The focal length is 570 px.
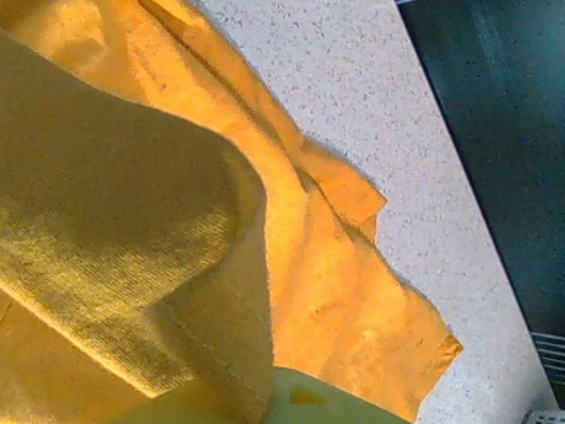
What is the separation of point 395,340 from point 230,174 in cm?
44.1

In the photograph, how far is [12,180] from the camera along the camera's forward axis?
0.119 meters

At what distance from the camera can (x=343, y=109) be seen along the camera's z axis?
0.469 m

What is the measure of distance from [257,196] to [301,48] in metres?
0.333

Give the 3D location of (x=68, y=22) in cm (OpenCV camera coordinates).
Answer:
(-10.8, -9.6, 27.5)

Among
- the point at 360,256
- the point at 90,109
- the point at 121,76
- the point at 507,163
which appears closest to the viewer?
the point at 90,109

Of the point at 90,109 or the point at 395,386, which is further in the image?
the point at 395,386

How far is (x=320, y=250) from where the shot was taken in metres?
0.432

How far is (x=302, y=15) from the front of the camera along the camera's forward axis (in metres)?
0.428

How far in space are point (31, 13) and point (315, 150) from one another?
0.773ft

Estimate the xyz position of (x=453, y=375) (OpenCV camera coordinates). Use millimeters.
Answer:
(185, 177, 631)

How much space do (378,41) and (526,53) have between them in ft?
0.419

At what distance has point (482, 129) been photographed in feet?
1.904

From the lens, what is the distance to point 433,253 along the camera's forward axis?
1.922ft

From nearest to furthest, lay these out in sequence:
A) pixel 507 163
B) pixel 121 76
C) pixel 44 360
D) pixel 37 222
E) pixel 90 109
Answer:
1. pixel 37 222
2. pixel 90 109
3. pixel 44 360
4. pixel 121 76
5. pixel 507 163

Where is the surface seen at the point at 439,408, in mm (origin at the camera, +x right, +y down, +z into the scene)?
(164, 206, 610)

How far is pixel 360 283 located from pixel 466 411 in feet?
0.930

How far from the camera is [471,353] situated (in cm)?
65.7

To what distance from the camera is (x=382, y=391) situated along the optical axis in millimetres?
519

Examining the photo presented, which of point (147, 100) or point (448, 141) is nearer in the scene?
point (147, 100)

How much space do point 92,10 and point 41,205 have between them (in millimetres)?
203

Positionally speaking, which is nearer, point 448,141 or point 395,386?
point 395,386

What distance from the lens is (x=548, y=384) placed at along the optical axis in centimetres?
83.8
